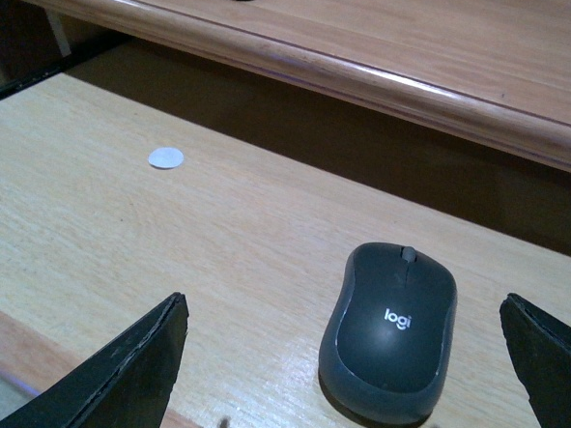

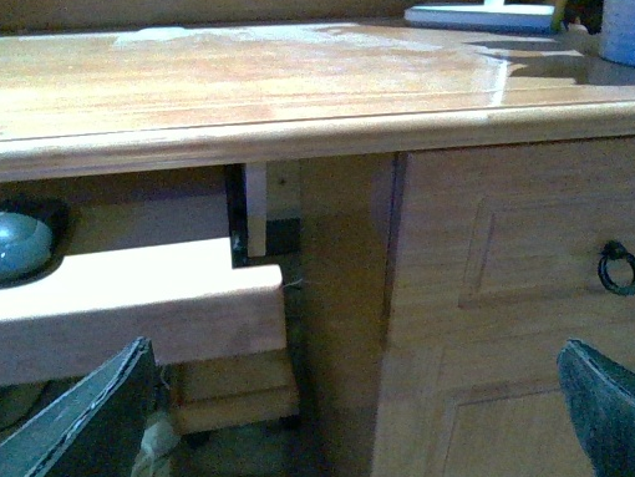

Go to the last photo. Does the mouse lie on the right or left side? left
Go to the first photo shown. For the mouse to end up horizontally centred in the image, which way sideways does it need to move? left
